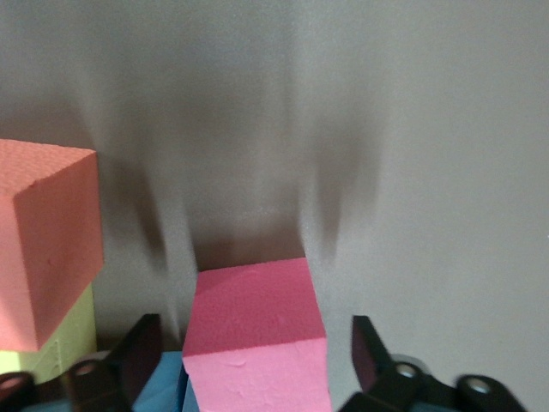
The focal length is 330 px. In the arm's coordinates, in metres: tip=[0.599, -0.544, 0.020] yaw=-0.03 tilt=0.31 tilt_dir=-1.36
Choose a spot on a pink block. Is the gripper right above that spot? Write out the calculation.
Pink block: pixel (254, 349)
Spot straight below the gripper: (256, 335)
Gap right in the image ≈ 0.000 m
Gap up in the image ≈ 0.023 m, after correcting for the viewing angle (in raw pixels, the point is below the landing spot)
Image right, in the arm's axes = (cos(yaw), sin(yaw)) = (cos(-0.03), sin(-0.03)) = (1.000, -0.030)
Image up, in the arm's axes = (-sin(yaw), cos(yaw)) = (0.030, 1.000)
Move = gap right × image right + gap up × image up = 0.000 × (1.000, -0.030) + 0.023 × (0.030, 1.000) = (0.001, 0.023) m
Target = tip + move = (0.599, -0.544) + (0.001, 0.023) = (0.600, -0.521) m
Distance to move = √(0.001² + 0.023²) = 0.023 m
Lined up (within 0.02 m)? 0.023 ≥ 0.02, so no
